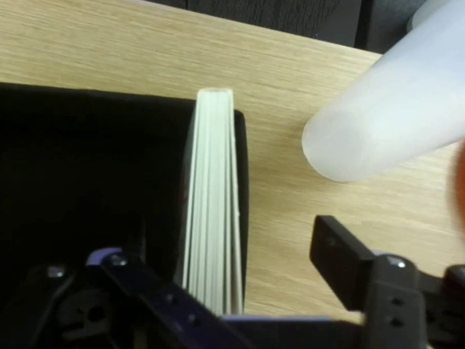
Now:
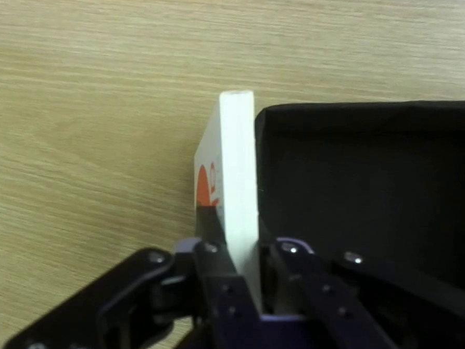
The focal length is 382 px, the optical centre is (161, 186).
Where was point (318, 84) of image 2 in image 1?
[68, 82]
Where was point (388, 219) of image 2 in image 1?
[121, 228]
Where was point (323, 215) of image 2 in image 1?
[55, 221]
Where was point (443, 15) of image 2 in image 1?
[190, 30]
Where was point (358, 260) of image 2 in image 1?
on the gripper
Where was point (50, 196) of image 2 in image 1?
out of view
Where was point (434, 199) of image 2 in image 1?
[166, 209]
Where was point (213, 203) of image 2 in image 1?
moved
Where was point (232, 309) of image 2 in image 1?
on the gripper
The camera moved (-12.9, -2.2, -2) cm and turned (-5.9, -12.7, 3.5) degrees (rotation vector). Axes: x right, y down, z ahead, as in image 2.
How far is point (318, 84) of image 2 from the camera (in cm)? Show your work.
Match in image 1: (68, 82)
Lens distortion: small
With the camera's turn undone = (68, 82) rotated by (5.9, 12.7, -3.5) degrees = (146, 46)
Parallax in x = 146 − 318 = -172 px
Pixels from centre = 146 − 161 = -15 px
Depth = (focal length × move right − pixels from centre × move ahead) ÷ parallax = (382 × (-12.9) − (-15) × (-2)) ÷ (-172) = (-4927.8 − 30) ÷ (-172) = -4957.8 ÷ (-172) = 28.8 cm
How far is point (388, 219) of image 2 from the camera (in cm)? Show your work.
Match in image 1: (121, 228)
Lens distortion: small
With the camera's turn undone = (121, 228) rotated by (5.9, 12.7, -3.5) degrees = (207, 188)
Parallax in x = 207 − 388 = -181 px
Pixels from centre = 207 − 161 = 46 px
Depth = (focal length × move right − pixels from centre × move ahead) ÷ parallax = (382 × (-12.9) − 46 × (-2)) ÷ (-181) = (-4927.8 − (-92)) ÷ (-181) = -4835.8 ÷ (-181) = 26.7 cm
